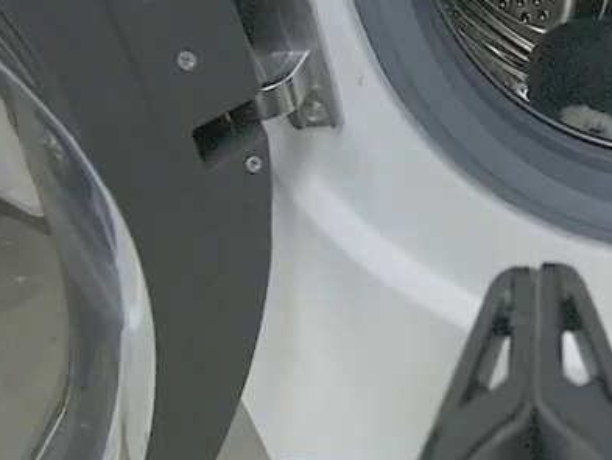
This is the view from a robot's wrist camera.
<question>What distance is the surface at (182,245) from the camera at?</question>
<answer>0.352 m</answer>
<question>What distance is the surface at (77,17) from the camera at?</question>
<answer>0.297 m</answer>
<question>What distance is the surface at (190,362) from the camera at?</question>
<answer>0.373 m</answer>
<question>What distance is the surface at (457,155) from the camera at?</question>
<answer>0.398 m</answer>
